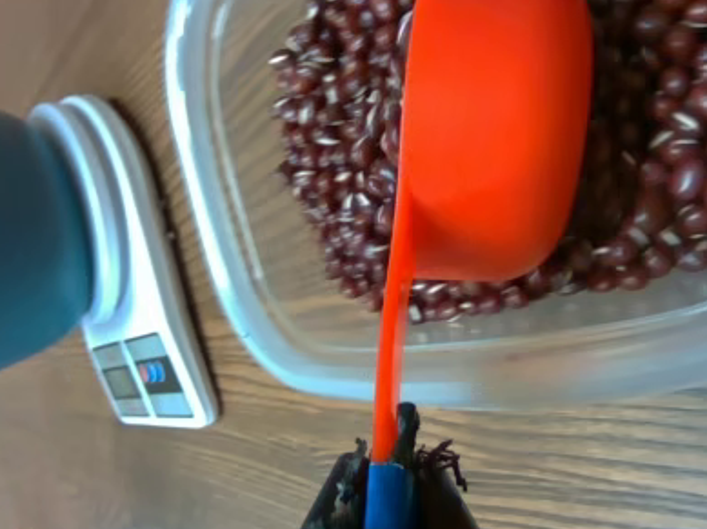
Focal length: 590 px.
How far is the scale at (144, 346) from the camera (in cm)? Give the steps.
Physical span ~ 21.1 cm
Opposite edges: (72, 97), (167, 425)
Span in the image = sqrt((167 - 72)**2 + (425 - 97)**2) = 341 px
Depth = focal length * physical span / span in the image = 590 * 21.1 / 341 = 36.5 cm
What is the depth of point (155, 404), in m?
0.385
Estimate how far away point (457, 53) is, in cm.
9.8
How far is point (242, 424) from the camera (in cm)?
33.8
